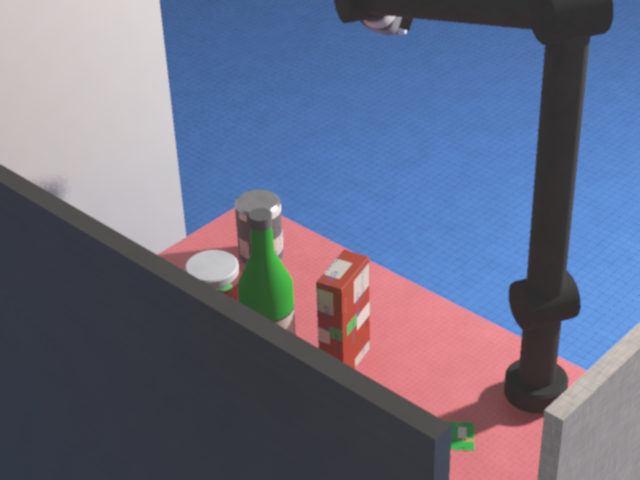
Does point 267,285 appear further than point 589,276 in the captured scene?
No

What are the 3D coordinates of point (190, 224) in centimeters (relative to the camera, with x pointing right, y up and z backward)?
(-36.2, 4.3, -346.0)

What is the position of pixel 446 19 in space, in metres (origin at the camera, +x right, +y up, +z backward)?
(0.160, 0.279, -1.569)

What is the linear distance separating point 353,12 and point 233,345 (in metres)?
0.758

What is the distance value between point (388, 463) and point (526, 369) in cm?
78.3

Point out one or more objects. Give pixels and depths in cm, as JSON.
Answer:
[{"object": "box", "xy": [344, 308], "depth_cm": 172.1}]

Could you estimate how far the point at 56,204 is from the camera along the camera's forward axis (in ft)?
3.861

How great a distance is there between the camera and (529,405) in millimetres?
1720

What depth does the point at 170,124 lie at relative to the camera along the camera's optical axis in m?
2.263

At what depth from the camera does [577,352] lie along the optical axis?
9.759 feet

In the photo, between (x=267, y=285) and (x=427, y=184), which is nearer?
(x=267, y=285)

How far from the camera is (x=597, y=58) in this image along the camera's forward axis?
4186mm

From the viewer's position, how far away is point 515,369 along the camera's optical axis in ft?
5.757

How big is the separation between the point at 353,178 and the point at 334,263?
6.225 ft

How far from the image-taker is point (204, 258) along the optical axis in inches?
72.14

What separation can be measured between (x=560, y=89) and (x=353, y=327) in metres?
0.497

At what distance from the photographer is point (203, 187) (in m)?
3.611

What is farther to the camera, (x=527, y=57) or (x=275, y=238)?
(x=527, y=57)
